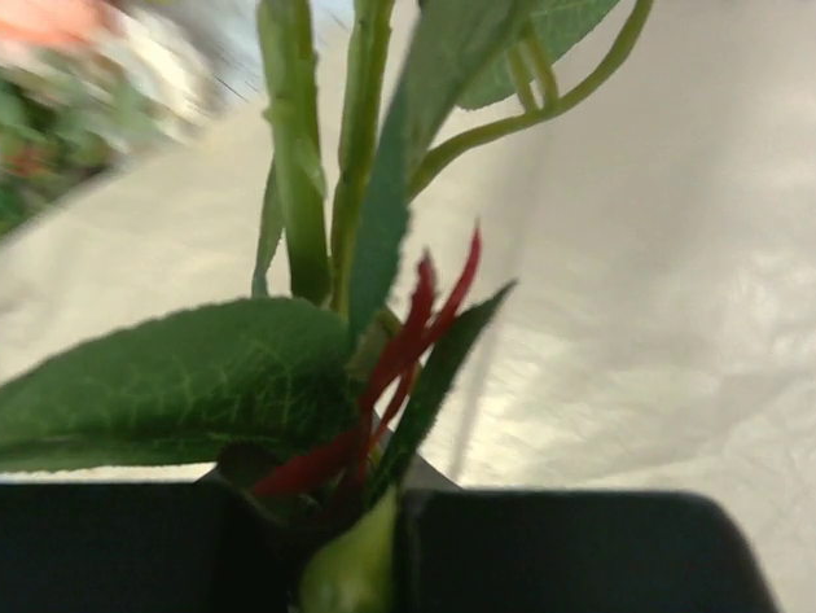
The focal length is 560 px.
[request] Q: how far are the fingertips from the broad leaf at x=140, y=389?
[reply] 77 mm
